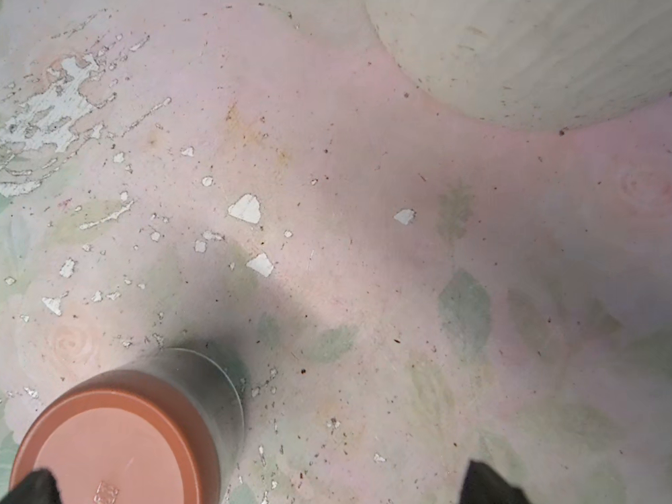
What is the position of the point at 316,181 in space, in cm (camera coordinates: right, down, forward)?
(-1.4, -4.3, 30.1)

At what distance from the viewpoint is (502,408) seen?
0.300 meters

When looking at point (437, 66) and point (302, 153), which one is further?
point (302, 153)

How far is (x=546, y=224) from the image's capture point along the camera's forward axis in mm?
311

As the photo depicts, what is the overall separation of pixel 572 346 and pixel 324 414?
15.2cm

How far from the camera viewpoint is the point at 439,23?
0.780ft

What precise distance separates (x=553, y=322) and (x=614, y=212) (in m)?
0.074

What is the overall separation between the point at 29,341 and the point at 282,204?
191 millimetres

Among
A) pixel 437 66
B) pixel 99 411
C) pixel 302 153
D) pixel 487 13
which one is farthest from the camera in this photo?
pixel 302 153

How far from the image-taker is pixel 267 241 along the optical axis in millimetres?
294

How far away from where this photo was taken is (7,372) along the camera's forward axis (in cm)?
27.1

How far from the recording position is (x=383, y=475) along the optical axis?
0.953ft

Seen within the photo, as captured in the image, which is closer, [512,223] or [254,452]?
[254,452]

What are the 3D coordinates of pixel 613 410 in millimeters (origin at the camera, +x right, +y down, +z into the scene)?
(155, 84, 305)

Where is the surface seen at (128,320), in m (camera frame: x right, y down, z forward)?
(-0.138, 0.043, 0.281)

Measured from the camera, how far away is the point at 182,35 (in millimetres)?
300

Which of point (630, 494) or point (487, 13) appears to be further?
point (630, 494)

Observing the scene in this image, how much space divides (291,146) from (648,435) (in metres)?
0.260

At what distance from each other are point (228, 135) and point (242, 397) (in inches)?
6.33

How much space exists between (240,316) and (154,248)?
0.072m

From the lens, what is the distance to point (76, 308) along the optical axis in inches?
10.96

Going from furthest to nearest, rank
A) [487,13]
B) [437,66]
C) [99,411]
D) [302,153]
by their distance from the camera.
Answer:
1. [302,153]
2. [437,66]
3. [487,13]
4. [99,411]

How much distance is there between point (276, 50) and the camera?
305 millimetres
